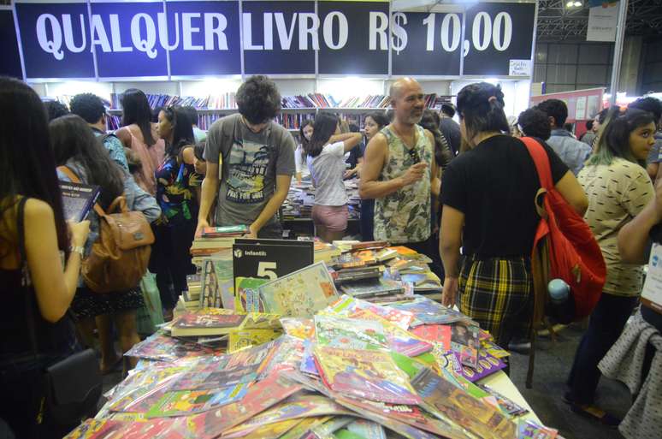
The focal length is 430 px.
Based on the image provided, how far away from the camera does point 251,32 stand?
5.70 metres

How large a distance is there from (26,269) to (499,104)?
1.62 m

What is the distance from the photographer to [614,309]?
2.12 metres

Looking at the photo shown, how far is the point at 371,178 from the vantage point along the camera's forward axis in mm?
2359

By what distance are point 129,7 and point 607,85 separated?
1867 centimetres

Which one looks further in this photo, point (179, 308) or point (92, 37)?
point (92, 37)

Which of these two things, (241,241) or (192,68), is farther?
(192,68)

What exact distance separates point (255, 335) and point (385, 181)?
4.46ft

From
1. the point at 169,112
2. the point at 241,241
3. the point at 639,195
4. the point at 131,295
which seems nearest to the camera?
the point at 241,241

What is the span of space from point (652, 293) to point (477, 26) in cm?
531

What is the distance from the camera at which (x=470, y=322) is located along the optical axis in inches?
53.0

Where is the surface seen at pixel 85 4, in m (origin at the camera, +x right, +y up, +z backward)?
(-3.23, 2.82, -5.60)

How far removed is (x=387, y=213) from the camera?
7.97 ft

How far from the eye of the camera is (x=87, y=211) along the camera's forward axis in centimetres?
152

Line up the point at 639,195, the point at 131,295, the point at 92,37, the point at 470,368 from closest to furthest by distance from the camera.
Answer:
the point at 470,368
the point at 639,195
the point at 131,295
the point at 92,37

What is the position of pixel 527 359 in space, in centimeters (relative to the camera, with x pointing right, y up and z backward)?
(130, -93, -283)

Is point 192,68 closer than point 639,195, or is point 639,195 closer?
point 639,195

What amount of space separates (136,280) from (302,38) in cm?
454

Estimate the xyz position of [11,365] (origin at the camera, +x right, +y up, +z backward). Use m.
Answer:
(-0.87, -0.40, -1.16)

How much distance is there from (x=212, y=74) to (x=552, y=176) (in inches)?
206

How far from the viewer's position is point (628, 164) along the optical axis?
2.02 meters

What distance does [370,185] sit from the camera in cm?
235

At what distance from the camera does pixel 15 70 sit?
6.23m
